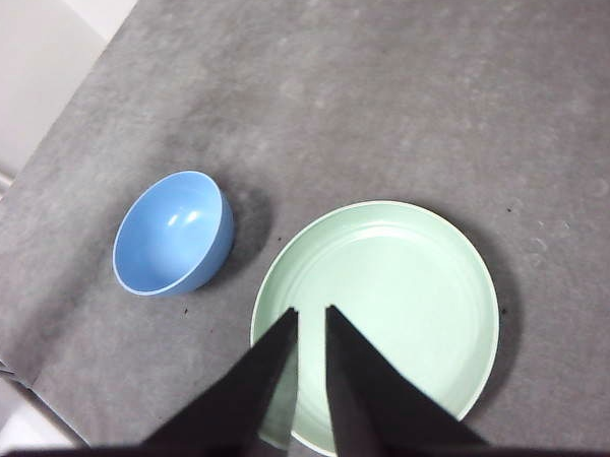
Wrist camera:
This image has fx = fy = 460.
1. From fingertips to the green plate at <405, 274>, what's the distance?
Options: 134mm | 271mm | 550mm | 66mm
271mm
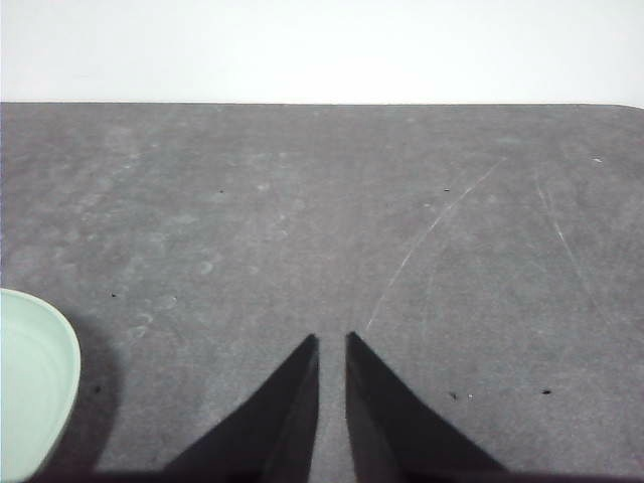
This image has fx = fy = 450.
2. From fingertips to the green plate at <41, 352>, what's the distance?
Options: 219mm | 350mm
219mm
